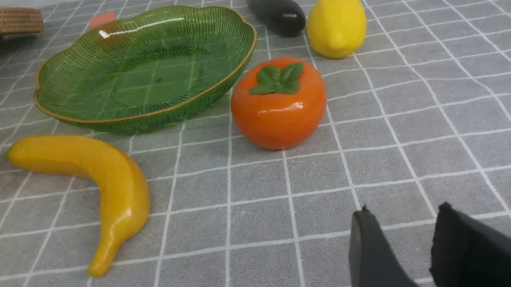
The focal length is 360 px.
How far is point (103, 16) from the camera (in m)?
0.508
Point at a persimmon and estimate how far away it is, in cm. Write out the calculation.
Location: (278, 103)
Edges: (238, 128), (322, 78)
Size in pixels = sqrt((322 - 238)^2 + (128 - 78)^2) = 98 px
Real size ≈ 8.2 cm
Depth = focal length * real size / size in pixels = 360 * 8.2 / 98 = 30.1 cm
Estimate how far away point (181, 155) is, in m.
0.332
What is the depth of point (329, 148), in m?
0.311
